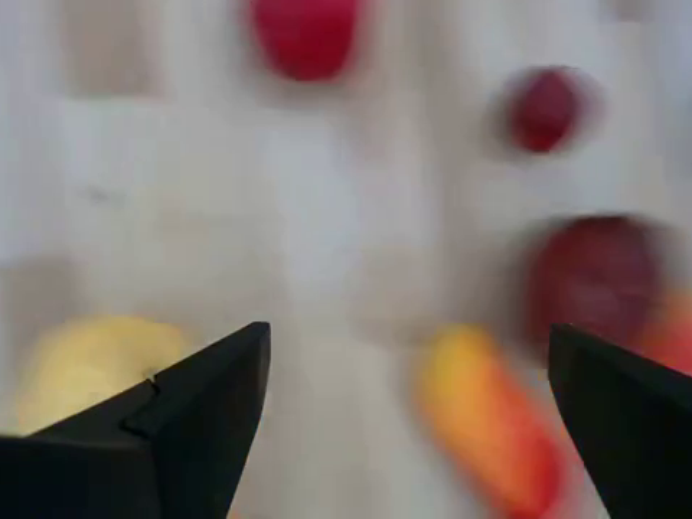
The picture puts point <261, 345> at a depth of 9.9 cm.
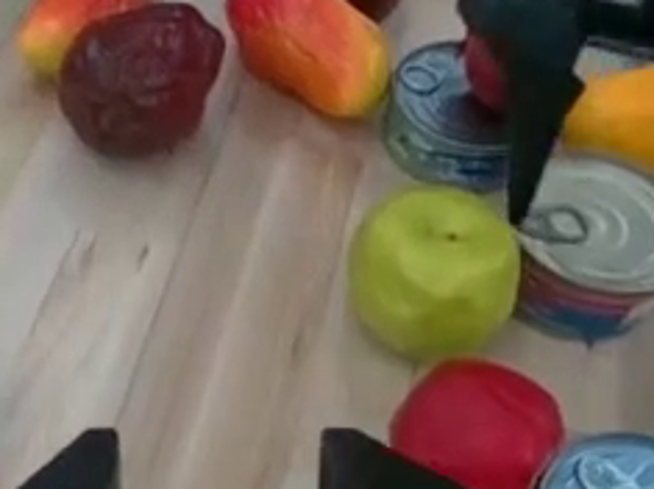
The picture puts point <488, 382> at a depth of 36.4 cm.
